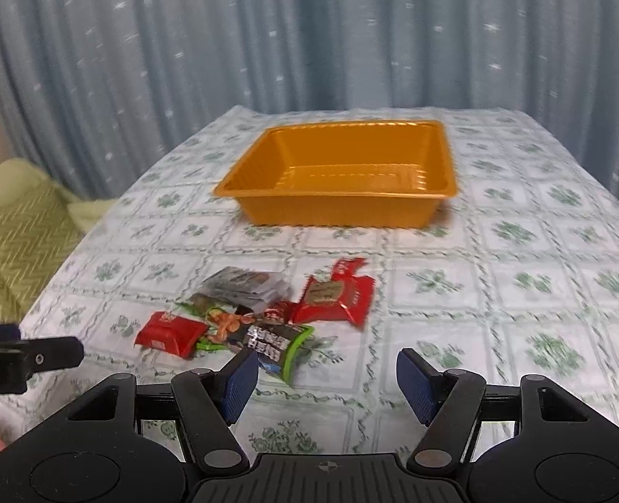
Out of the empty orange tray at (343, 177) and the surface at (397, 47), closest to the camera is the empty orange tray at (343, 177).
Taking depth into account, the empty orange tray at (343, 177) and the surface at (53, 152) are 124 cm apart.
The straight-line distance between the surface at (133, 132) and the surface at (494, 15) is 111 cm.
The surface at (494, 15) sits 63 cm from the camera.
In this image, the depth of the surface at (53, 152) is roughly 111 cm.
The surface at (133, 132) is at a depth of 105 cm.
